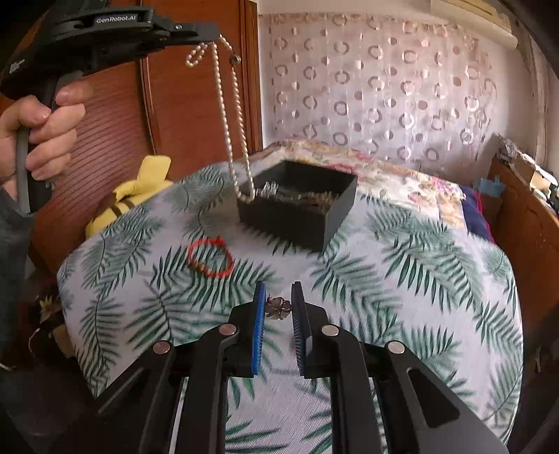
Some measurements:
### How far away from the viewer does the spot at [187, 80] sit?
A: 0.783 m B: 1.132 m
A

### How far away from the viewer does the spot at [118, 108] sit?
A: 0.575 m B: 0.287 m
A

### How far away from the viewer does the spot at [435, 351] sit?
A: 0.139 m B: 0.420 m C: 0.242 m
A

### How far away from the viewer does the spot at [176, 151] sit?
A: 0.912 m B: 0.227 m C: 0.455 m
A

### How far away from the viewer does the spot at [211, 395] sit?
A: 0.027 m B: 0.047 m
B

